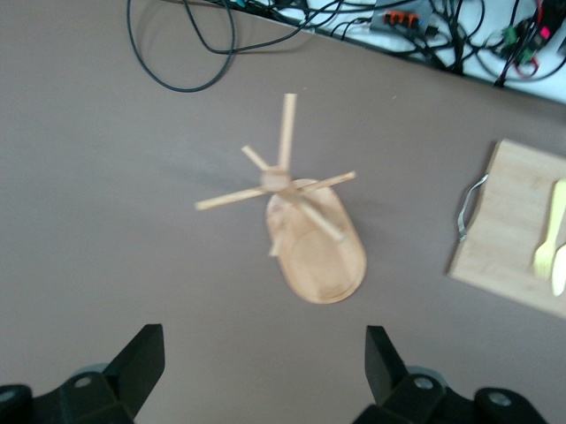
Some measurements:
So how far away from us is the spot at pixel 171,227 in this picture (inches)? -> approx. 24 inches
How far away does the spot at pixel 340,384 sit from the point where this was shot (inches)? -> approx. 23 inches
What distance separates the spot at pixel 11,146 from the camera (inches)? -> approx. 26 inches
Is the spot at pixel 65,393 in front of the spot at pixel 329,291, as seen from the camera? Return a boolean. -> true
Tell me how far into the scene the spot at pixel 45,87 sits, measured from the camera. Use inches. -> approx. 26 inches
Say the depth of the spot at pixel 64,244. Use inches. -> approx. 25 inches
